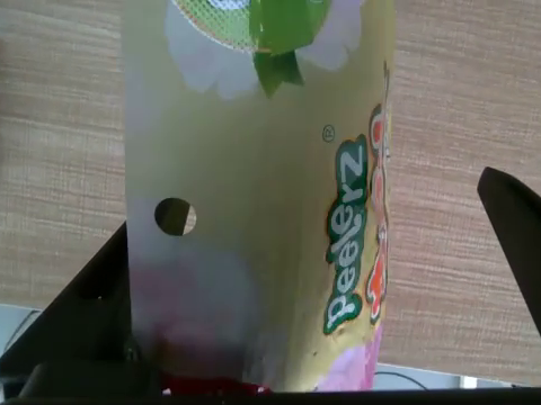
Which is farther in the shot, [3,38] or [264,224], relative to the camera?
[3,38]

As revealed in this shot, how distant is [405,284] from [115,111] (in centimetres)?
22.8

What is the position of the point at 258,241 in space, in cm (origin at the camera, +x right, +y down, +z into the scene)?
(-0.2, 0.8, 7.2)

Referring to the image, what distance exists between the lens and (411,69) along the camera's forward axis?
0.734 ft

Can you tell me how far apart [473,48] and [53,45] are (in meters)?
0.27

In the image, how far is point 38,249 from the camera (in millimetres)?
278

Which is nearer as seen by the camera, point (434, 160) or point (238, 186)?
point (238, 186)

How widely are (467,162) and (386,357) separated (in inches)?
5.75

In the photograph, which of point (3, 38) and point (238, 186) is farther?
point (3, 38)

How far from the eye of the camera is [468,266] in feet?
0.79

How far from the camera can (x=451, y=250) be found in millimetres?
240

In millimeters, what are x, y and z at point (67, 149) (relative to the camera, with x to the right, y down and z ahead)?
(-139, -37, 265)

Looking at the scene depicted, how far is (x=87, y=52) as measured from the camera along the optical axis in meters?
0.25

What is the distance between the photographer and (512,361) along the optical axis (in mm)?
245

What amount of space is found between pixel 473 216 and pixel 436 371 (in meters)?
0.12

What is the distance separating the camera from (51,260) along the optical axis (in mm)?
278

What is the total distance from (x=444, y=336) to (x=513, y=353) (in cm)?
5.1

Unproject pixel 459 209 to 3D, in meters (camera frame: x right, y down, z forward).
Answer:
(0.126, 0.005, 0.235)

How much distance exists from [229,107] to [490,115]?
0.22 m

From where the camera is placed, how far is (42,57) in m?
0.26

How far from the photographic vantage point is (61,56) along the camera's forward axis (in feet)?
0.83
